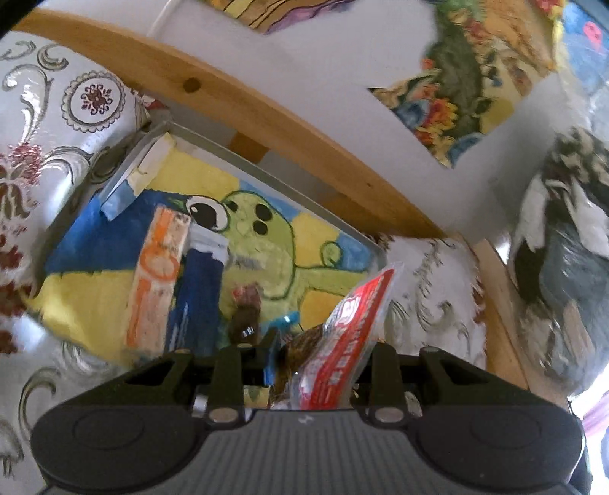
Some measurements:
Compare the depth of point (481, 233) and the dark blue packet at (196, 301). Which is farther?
point (481, 233)

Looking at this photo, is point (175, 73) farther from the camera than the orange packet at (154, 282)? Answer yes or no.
Yes.

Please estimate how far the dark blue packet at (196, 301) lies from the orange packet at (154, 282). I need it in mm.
39

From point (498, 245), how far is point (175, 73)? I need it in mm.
750

